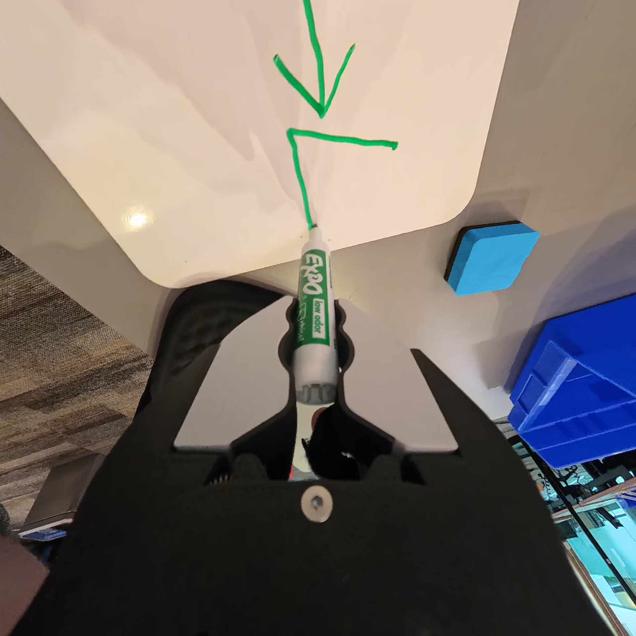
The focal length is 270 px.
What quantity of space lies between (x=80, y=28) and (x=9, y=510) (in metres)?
3.74

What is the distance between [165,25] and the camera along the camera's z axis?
107mm

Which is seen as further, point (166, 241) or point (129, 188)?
point (166, 241)

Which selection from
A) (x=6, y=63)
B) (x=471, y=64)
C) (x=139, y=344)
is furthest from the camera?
(x=139, y=344)

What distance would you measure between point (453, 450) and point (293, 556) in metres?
0.04

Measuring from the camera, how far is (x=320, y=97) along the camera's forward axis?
0.13 m

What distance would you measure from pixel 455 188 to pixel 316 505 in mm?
195

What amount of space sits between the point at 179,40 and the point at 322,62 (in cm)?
6.1

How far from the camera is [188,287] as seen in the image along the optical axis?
0.637 feet

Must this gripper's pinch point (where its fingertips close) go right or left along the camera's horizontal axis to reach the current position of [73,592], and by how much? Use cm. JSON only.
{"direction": "left", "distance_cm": 3.8}

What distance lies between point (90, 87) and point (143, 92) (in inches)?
0.82

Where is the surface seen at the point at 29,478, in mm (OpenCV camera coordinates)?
(-2102, 1171, 1947)

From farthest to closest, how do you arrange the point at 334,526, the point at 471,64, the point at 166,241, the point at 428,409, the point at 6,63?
the point at 166,241
the point at 471,64
the point at 6,63
the point at 428,409
the point at 334,526

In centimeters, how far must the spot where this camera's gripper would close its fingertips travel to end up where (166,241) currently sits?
10.5

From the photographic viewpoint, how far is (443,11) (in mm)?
118

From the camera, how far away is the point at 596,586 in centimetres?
402.2

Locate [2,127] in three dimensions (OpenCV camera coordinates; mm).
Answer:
(-142, -86, 120)

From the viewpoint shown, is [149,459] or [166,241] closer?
[149,459]

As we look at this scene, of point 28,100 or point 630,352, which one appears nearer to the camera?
point 28,100

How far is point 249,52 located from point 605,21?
0.17m

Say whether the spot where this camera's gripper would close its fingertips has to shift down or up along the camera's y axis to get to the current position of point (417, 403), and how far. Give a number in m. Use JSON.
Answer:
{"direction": "down", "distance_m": 0.032}

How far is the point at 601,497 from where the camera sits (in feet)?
7.98

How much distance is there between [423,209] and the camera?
0.18 metres

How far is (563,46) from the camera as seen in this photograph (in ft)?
0.44

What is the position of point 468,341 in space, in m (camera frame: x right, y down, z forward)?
(0.170, 0.026, 0.300)

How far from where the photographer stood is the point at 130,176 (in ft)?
0.46

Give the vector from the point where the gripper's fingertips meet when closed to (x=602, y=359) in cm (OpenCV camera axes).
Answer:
(26.2, 4.6, 10.1)
